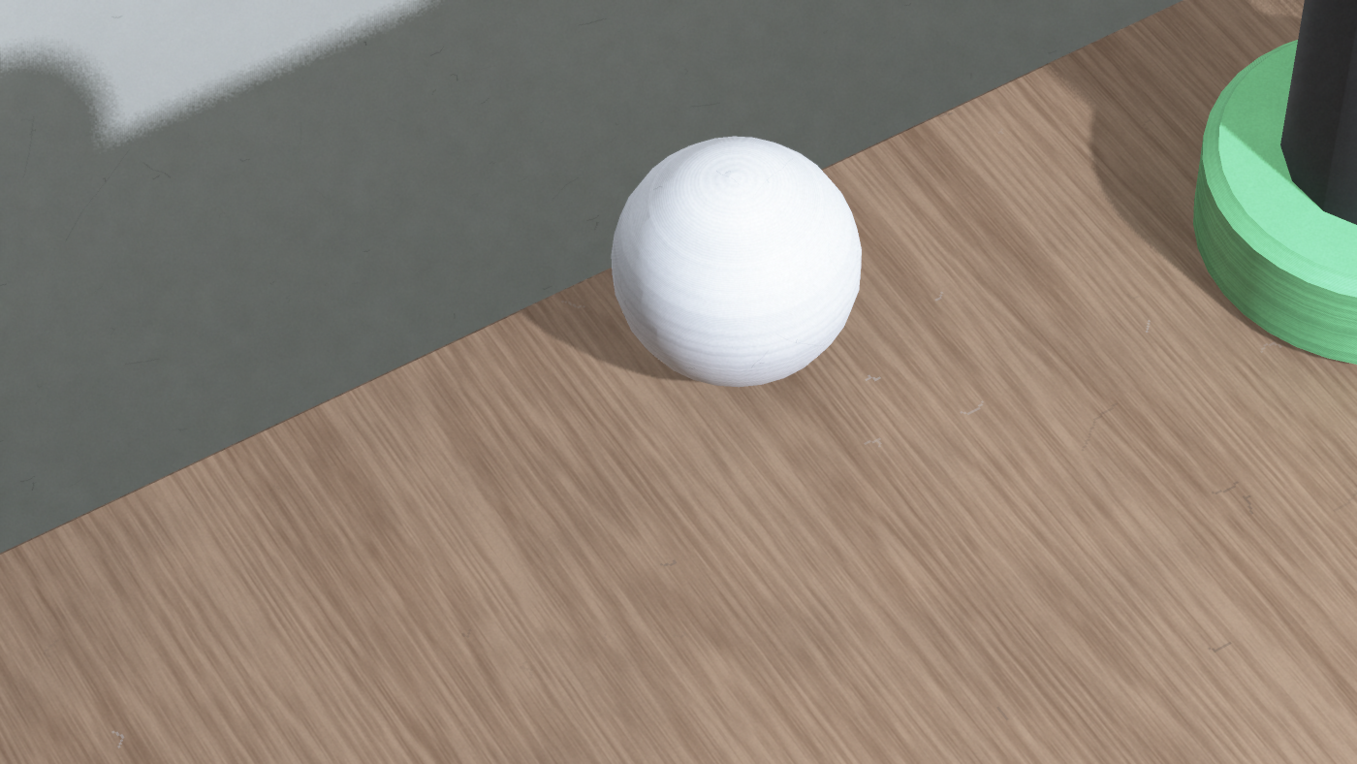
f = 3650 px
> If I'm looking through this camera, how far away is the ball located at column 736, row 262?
0.940 m
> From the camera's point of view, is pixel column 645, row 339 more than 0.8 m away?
yes
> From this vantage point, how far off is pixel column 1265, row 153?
0.993 m
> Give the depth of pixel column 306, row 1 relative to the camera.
1.382 m
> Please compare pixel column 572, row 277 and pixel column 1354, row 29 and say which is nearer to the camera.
pixel column 1354, row 29
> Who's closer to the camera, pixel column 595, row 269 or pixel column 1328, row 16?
pixel column 1328, row 16
